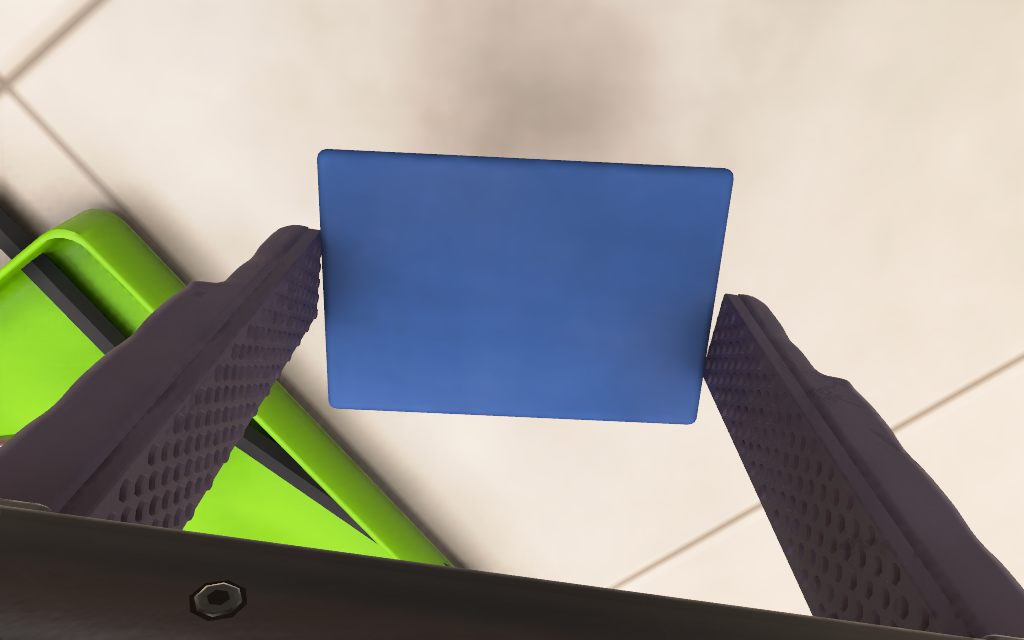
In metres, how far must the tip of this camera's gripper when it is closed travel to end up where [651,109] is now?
0.139

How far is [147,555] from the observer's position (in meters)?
0.073

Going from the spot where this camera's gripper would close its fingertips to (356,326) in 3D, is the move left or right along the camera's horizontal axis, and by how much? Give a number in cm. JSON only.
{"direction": "left", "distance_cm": 4.2}

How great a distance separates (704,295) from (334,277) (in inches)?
3.66

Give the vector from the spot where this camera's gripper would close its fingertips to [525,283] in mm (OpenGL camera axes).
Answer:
(2, 5, 7)

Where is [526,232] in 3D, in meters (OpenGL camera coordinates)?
(0.004, 0.021, -0.196)

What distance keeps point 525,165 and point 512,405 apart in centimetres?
6.4

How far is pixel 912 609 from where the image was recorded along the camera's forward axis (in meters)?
0.105

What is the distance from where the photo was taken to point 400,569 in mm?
76

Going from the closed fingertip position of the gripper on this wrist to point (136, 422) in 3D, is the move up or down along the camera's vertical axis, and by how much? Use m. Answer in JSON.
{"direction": "down", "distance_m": 0.018}

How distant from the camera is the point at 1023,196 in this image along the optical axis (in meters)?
0.328

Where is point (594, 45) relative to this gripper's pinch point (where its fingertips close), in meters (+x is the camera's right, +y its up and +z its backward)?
(0.029, 0.099, -0.093)

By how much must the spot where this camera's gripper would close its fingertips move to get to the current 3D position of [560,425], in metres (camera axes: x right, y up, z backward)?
(0.020, -0.052, -0.158)

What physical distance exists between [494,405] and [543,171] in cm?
6.4

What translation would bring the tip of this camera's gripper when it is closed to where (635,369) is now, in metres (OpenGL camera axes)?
(0.031, -0.017, -0.001)

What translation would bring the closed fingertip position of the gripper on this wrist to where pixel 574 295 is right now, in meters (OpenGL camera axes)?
(0.014, 0.002, 0.006)

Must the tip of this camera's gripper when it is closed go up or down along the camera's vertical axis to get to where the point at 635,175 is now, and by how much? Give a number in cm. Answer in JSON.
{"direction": "up", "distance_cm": 3.0}

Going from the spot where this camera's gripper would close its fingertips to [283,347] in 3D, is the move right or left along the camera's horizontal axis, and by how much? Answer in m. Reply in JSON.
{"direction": "left", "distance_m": 0.052}

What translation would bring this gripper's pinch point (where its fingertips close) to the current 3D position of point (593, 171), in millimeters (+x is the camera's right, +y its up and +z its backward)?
(18, 31, 18)

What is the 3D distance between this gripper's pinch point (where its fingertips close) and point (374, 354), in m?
0.040
